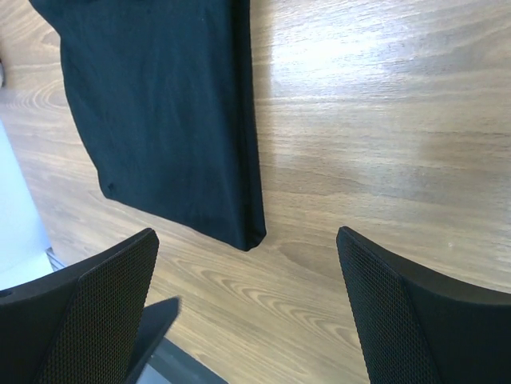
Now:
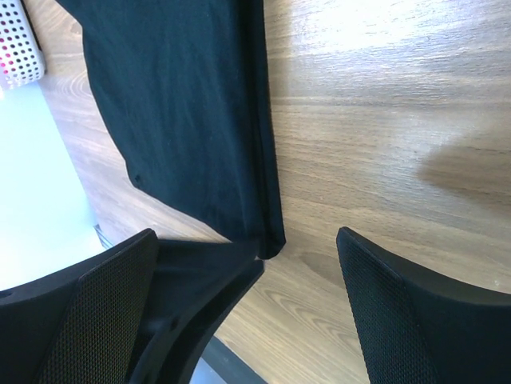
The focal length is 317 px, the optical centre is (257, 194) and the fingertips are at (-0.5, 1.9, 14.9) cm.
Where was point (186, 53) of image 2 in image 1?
[176, 55]
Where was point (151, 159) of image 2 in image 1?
[130, 163]
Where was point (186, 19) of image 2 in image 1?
[178, 25]
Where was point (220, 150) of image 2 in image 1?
[206, 147]
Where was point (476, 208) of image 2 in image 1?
[431, 182]
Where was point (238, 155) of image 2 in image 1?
[224, 150]
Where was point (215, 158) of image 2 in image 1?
[201, 155]
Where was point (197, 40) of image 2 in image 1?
[189, 42]
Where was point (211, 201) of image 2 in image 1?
[194, 198]
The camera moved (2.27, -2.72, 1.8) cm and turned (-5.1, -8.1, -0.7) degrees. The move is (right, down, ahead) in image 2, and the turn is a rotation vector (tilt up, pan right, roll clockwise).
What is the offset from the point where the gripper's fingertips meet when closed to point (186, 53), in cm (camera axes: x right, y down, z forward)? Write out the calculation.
In image 1: (176, 55)
Lens distortion: small
Without the rotation = (176, 55) rotated by (5.1, 8.1, 0.7) degrees = (222, 23)
Shift in x = 222 - 186 = 36 px
Pixels from centre = 222 - 257 = -35 px
Depth = (focal length * move right - pixels from centre * move ahead) / shift = (317 * 2.27 - (-35) * 1.8) / 36 = (719.59 - (-63)) / 36 = 782.59 / 36 = 21.7 cm
Right of the camera = (x - centre x) * depth / focal length = (186 - 257) * 21.7 / 317 = -4.9 cm
Down from the camera = (y - centre y) * depth / focal length = (53 - 194) * 21.7 / 317 = -9.7 cm
From the fingertips = (right, down, depth) - fingertips = (-4.9, -9.7, 21.7) - (-0.5, 1.9, 14.9) = (-4.4, -11.6, 6.8) cm
Would the fingertips close on that exact spot? no
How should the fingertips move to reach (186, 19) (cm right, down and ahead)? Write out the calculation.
In image 1: (178, 25)
Lens distortion: small
Without the rotation = (178, 25) rotated by (5.1, 8.1, 0.7) degrees = (224, -9)
Shift in x = 224 - 186 = 38 px
Pixels from centre = 224 - 257 = -33 px
Depth = (focal length * move right - pixels from centre * move ahead) / shift = (317 * 2.27 - (-33) * 1.8) / 38 = (719.59 - (-59.4)) / 38 = 778.99 / 38 = 20.5 cm
Right of the camera = (x - centre x) * depth / focal length = (186 - 257) * 20.5 / 317 = -4.6 cm
Down from the camera = (y - centre y) * depth / focal length = (19 - 194) * 20.5 / 317 = -11.3 cm
From the fingertips = (right, down, depth) - fingertips = (-4.6, -11.3, 20.5) - (-0.5, 1.9, 14.9) = (-4.1, -13.2, 5.6) cm
Would the fingertips close on that exact spot? no
